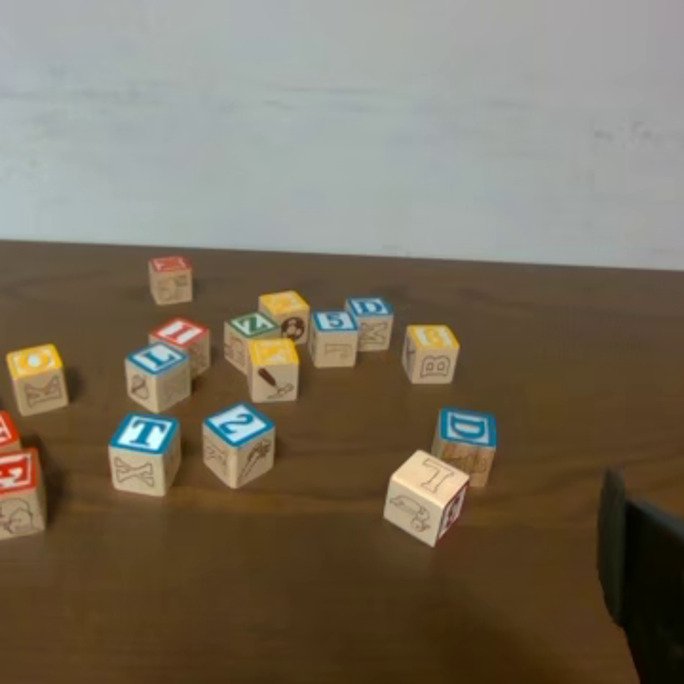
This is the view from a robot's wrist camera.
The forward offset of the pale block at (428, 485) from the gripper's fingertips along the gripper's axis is 17.7cm.
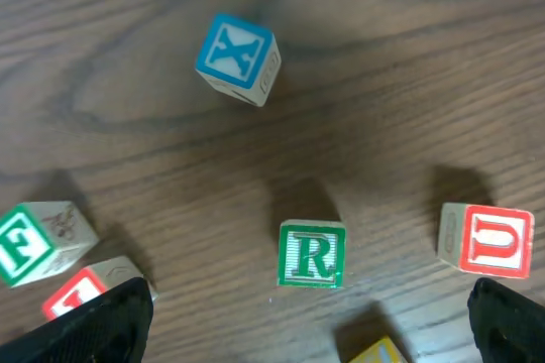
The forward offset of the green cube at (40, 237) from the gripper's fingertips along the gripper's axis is 5.6cm.
